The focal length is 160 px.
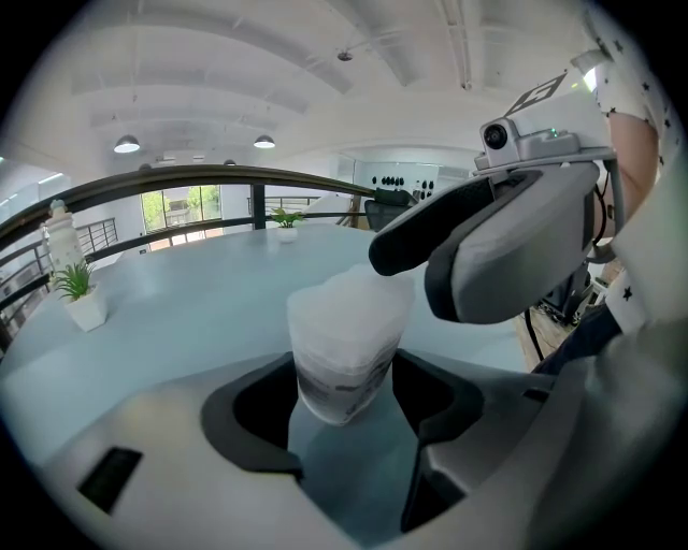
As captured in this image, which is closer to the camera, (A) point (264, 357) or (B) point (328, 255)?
(A) point (264, 357)

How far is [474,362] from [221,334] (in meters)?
0.250

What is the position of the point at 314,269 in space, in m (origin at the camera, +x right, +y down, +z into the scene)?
(-0.057, -0.011, 0.295)

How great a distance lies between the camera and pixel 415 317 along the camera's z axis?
188mm

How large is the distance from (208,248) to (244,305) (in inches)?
12.77

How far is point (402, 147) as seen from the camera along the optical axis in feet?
9.245

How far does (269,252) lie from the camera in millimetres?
360

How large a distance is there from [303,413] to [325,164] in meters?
4.658

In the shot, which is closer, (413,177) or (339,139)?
(339,139)

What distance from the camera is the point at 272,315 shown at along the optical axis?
0.171 meters

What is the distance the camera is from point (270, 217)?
727 mm

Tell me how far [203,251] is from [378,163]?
5.698 meters

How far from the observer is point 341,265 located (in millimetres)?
322

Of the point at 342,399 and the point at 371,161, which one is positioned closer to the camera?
the point at 342,399

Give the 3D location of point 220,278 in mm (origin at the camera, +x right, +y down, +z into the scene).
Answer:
(-204, 6, 230)

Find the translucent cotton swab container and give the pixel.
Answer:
(342, 361)

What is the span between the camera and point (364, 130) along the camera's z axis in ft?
9.525

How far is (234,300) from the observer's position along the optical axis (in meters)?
0.186
